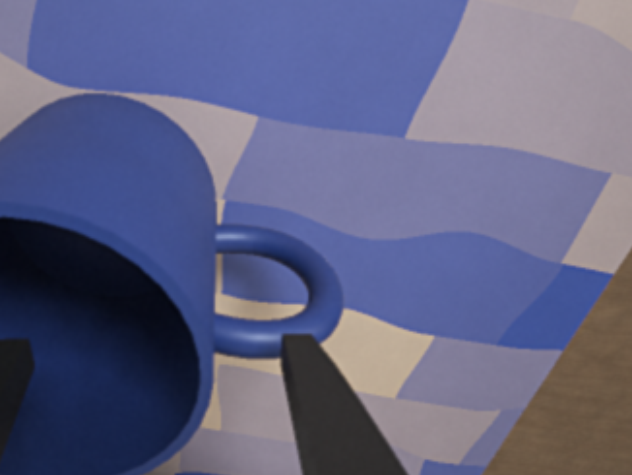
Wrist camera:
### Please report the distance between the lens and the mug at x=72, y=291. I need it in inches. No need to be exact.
Roughly 8 in.

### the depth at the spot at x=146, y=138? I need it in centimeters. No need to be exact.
Roughly 15 cm.

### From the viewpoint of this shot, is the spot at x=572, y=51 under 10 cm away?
No.

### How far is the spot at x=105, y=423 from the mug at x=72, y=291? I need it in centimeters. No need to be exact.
Roughly 7 cm.

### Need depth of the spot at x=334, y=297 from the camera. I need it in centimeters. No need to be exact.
Roughly 15 cm.

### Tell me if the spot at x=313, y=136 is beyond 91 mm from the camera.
Yes.

